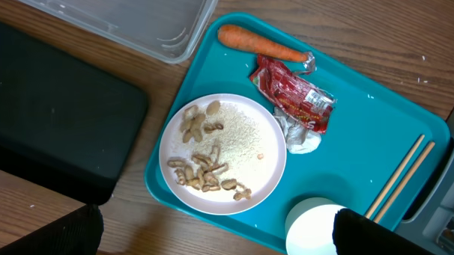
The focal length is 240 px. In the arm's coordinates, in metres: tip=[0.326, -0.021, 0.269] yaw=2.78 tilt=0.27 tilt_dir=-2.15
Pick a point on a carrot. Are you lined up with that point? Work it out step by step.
Carrot: pixel (237, 37)
Where the gripper would land: (207, 119)
Offset right in the image ≈ 0.038 m
Offset up in the image ≈ 0.112 m
Image right, in the arm's axes = (cos(yaw), sin(yaw)) = (cos(2.78), sin(2.78)) = (-0.935, 0.354)
Image up, in the arm's axes = (-sin(yaw), cos(yaw)) = (-0.354, -0.935)
Move = offset right × image right + offset up × image up = 0.038 × (-0.935, 0.354) + 0.112 × (-0.354, -0.935) = (-0.075, -0.091) m
New position = tip + move = (0.326, -0.021) + (-0.075, -0.091) = (0.251, -0.112) m
Length of the move = √((-0.075)² + (-0.091)²) = 0.118 m
Lined up (within 0.02 m)? 0.118 ≥ 0.02, so no
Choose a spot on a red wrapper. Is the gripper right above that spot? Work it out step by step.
Red wrapper: pixel (294, 94)
Where the gripper would land: (207, 119)
Offset right in the image ≈ 0.123 m
Offset up in the image ≈ 0.038 m
Image right, in the arm's axes = (cos(yaw), sin(yaw)) = (cos(2.78), sin(2.78)) = (-0.935, 0.354)
Image up, in the arm's axes = (-sin(yaw), cos(yaw)) = (-0.354, -0.935)
Move = offset right × image right + offset up × image up = 0.123 × (-0.935, 0.354) + 0.038 × (-0.354, -0.935) = (-0.128, 0.008) m
New position = tip + move = (0.326, -0.021) + (-0.128, 0.008) = (0.198, -0.013) m
Length of the move = √((-0.128)² + 0.008²) = 0.128 m
Lined up (within 0.02 m)? 0.128 ≥ 0.02, so no
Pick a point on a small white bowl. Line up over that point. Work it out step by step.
Small white bowl: pixel (310, 218)
Where the gripper would land: (207, 119)
Offset right in the image ≈ 0.168 m
Offset up in the image ≈ -0.162 m
Image right, in the arm's axes = (cos(yaw), sin(yaw)) = (cos(2.78), sin(2.78)) = (-0.935, 0.354)
Image up, in the arm's axes = (-sin(yaw), cos(yaw)) = (-0.354, -0.935)
Move = offset right × image right + offset up × image up = 0.168 × (-0.935, 0.354) + (-0.162) × (-0.354, -0.935) = (-0.100, 0.211) m
New position = tip + move = (0.326, -0.021) + (-0.100, 0.211) = (0.226, 0.190) m
Length of the move = √((-0.100)² + 0.211²) = 0.233 m
Lined up before moving (within 0.02 m)? 0.233 ≥ 0.02, so no
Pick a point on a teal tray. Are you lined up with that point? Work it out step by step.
Teal tray: pixel (378, 123)
Where the gripper would land: (207, 119)
Offset right in the image ≈ 0.267 m
Offset up in the image ≈ -0.005 m
Image right, in the arm's axes = (cos(yaw), sin(yaw)) = (cos(2.78), sin(2.78)) = (-0.935, 0.354)
Image up, in the arm's axes = (-sin(yaw), cos(yaw)) = (-0.354, -0.935)
Move = offset right × image right + offset up × image up = 0.267 × (-0.935, 0.354) + (-0.005) × (-0.354, -0.935) = (-0.248, 0.099) m
New position = tip + move = (0.326, -0.021) + (-0.248, 0.099) = (0.078, 0.078) m
Length of the move = √((-0.248)² + 0.099²) = 0.267 m
Lined up (within 0.02 m)? 0.267 ≥ 0.02, so no
